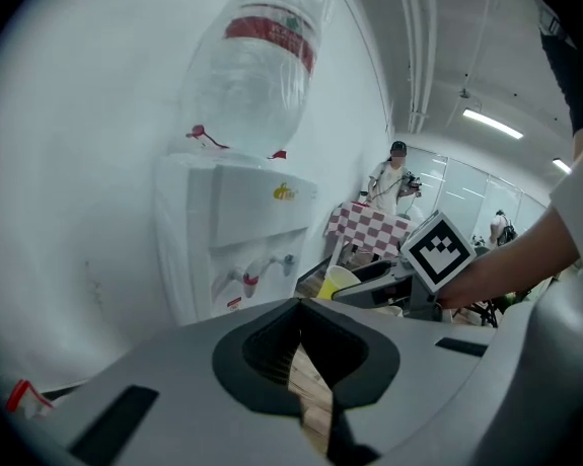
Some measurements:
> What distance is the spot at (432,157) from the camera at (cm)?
238.4 cm.
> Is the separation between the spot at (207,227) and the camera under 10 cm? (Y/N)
N.
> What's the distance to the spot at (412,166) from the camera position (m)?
2.693 m.
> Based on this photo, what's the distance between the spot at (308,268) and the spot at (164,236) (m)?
1.152 m.
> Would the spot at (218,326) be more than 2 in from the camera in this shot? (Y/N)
Y.
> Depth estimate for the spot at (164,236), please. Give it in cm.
24.6 cm.
